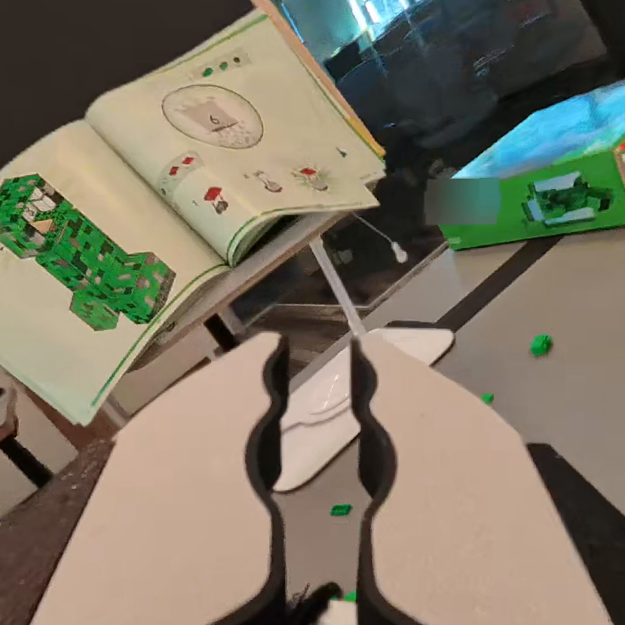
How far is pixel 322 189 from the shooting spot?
513 millimetres

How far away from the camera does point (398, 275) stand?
10.559 feet

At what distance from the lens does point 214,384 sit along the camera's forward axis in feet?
0.36

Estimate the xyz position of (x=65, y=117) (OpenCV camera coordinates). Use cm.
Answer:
(-20.1, -15.1, 52.1)

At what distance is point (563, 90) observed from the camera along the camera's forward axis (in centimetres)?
363.8

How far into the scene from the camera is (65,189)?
48.7cm

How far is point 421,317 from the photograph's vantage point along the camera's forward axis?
2.152 feet

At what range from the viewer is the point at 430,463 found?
0.291 ft

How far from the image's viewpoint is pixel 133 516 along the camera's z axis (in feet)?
0.26

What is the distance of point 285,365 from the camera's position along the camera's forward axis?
11.6 centimetres
